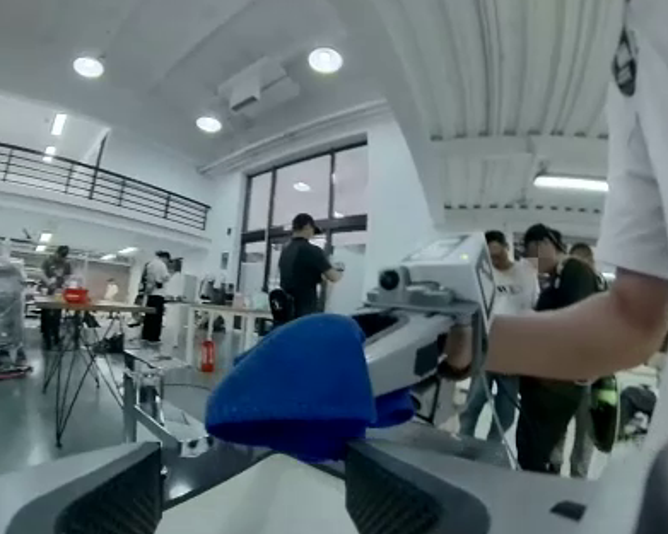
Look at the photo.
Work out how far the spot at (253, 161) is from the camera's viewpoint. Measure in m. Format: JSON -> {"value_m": 6.59}
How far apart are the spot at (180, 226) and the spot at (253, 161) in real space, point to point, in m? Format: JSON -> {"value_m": 2.62}
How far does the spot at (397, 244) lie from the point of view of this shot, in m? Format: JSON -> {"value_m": 4.92}
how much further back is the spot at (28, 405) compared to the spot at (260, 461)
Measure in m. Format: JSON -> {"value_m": 0.42}
